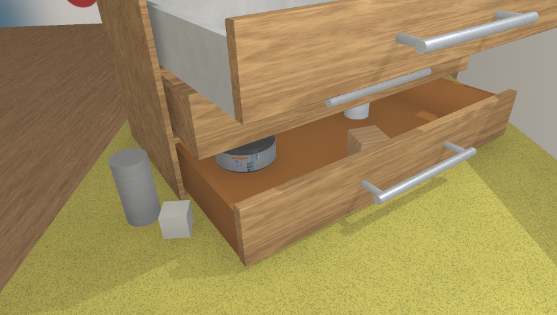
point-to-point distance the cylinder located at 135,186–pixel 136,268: 0.09 m
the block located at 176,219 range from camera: 0.40 m
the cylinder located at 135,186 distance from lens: 0.40 m
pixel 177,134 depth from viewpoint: 0.43 m
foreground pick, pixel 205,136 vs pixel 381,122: Pixel 205,136
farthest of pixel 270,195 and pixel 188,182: Pixel 188,182
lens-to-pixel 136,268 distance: 0.38 m
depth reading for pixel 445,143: 0.48 m
